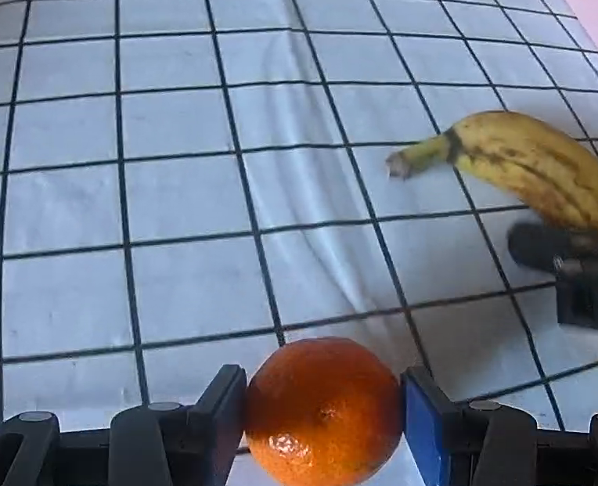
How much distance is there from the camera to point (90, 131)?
225mm

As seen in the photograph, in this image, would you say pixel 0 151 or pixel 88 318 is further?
pixel 0 151

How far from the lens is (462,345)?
0.671 feet

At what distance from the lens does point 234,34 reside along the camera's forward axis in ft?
0.895

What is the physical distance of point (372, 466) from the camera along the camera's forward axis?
131 millimetres

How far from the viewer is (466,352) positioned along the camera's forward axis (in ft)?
0.667

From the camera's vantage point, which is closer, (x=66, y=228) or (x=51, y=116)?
(x=66, y=228)

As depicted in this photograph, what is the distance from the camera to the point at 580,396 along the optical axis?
20.1 cm

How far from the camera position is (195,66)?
0.839ft

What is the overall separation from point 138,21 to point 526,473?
26.4cm

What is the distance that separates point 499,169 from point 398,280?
6.8cm

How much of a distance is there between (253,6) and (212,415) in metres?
0.243

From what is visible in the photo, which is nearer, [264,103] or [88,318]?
[88,318]

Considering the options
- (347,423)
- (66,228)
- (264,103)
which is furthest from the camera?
(264,103)

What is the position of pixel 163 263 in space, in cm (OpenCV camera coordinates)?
(-4.7, 0.7, 20.0)

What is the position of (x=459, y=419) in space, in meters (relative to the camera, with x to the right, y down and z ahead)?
(0.029, 0.032, 0.099)

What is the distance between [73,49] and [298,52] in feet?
0.354

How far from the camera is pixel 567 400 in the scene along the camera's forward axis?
199 millimetres

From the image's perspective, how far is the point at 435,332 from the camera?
0.674 ft

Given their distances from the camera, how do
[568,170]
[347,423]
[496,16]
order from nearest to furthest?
[347,423], [568,170], [496,16]

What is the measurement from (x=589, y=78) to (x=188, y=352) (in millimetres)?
289

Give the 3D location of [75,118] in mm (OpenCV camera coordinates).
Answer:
(-93, -51, 228)

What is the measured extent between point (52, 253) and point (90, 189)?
0.030m
